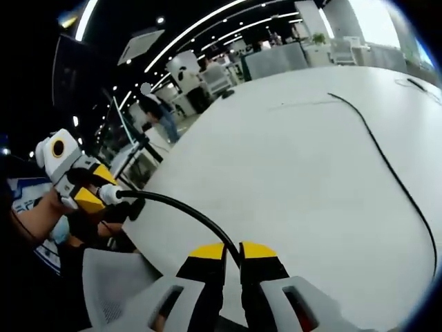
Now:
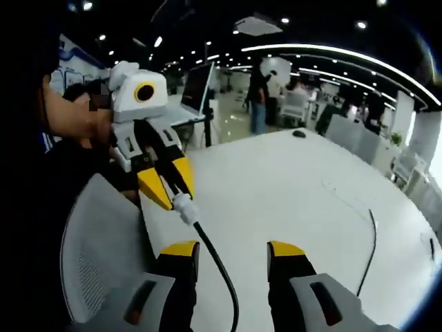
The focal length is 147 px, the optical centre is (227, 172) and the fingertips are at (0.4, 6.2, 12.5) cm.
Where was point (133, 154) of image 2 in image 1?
[69, 191]
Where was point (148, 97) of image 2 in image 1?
[62, 149]
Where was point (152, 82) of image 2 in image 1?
[58, 137]
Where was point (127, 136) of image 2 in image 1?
[65, 185]
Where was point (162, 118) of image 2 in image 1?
[82, 157]
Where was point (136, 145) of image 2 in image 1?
[71, 187]
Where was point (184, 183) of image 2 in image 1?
[104, 179]
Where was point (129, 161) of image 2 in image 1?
[70, 198]
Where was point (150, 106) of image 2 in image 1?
[68, 154]
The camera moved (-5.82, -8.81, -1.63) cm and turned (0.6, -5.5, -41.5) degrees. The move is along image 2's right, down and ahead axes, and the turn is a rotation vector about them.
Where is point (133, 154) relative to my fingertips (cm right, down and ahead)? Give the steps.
Same point in image 1: (69, 191)
Lens distortion: too large to triangulate
Depth by eye ≈ 13.8 cm
Right of the camera ≈ -10.5 cm
Down from the camera ≈ -1.9 cm
Offset = (right, down, depth) - fingertips = (-10.5, -1.9, 13.8) - (0.4, 6.2, 12.5) = (-10.9, -8.1, 1.3) cm
Between the fingers? no
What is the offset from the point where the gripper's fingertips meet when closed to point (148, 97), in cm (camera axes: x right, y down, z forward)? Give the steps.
Same point in image 1: (62, 149)
Lens distortion: too large to triangulate
Depth by eye ≈ 15.4 cm
Right of the camera ≈ -10.3 cm
Down from the camera ≈ -9.7 cm
Offset = (right, down, depth) - fingertips = (-10.3, -9.7, 15.4) - (0.4, 6.2, 12.5) = (-10.7, -15.9, 2.9) cm
Between the fingers? no
